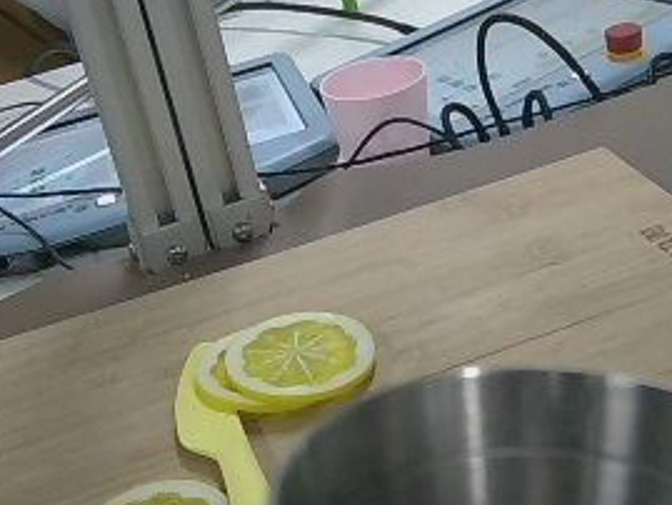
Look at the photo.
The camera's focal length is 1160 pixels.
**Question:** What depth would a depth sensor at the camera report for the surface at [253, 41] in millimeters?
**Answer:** 1155

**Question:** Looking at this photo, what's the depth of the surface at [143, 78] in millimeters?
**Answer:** 530

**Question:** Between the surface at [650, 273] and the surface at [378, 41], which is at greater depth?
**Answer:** surface at [378, 41]

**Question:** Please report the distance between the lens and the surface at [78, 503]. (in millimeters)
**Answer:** 408

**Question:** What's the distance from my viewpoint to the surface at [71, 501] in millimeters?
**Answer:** 410

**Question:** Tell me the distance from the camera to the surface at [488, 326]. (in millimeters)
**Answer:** 450

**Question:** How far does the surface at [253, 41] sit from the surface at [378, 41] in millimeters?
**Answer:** 140

